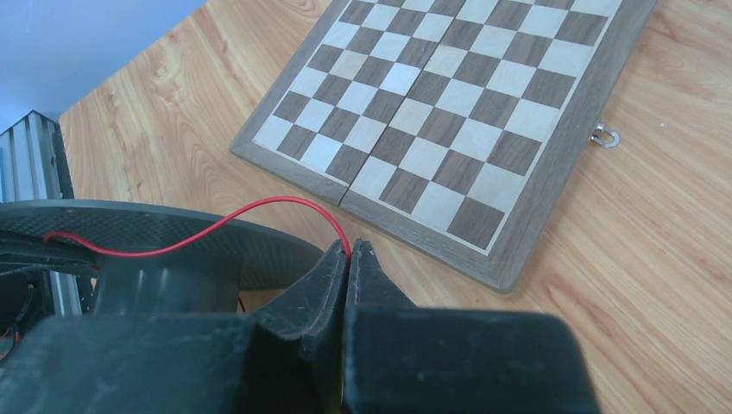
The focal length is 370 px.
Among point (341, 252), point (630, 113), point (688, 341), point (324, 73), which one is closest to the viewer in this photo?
point (341, 252)

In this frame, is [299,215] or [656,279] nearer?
[656,279]

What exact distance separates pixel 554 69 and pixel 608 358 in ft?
0.692

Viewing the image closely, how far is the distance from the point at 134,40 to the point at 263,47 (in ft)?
0.777

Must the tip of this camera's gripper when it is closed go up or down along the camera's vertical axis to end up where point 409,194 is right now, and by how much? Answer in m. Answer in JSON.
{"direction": "up", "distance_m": 0.026}

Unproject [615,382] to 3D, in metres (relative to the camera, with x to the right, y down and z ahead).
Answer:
(0.156, 0.109, 0.226)

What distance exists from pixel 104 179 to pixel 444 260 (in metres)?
0.422

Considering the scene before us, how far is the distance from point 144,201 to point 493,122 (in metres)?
0.372

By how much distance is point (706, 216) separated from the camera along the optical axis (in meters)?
0.242

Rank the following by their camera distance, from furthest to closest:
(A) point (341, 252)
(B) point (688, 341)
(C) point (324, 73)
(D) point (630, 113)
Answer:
(C) point (324, 73) > (D) point (630, 113) > (B) point (688, 341) > (A) point (341, 252)

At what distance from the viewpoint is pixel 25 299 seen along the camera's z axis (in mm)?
384

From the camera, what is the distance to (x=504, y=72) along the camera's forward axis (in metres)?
0.300

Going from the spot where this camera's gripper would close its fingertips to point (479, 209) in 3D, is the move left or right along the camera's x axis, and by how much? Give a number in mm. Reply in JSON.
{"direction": "right", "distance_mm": 90}

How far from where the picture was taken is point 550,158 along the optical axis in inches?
10.41

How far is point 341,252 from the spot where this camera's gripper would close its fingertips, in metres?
0.023

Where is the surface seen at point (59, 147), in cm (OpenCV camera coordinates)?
(-43.9, -8.3, 53.1)

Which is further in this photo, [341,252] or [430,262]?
[430,262]

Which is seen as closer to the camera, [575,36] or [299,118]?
[575,36]

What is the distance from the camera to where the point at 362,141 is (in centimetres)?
31.9

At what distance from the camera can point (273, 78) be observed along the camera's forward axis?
41.9 cm

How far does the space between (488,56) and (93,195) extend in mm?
464

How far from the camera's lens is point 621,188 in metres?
0.265

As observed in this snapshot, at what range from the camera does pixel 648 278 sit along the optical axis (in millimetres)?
240

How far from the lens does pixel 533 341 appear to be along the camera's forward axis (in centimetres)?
3.1

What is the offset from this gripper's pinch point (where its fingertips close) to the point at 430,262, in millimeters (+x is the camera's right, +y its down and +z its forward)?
(59, 27, 139)

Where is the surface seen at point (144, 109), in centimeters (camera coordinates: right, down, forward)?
(-28.0, -12.2, 47.2)

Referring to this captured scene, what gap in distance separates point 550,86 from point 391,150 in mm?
132
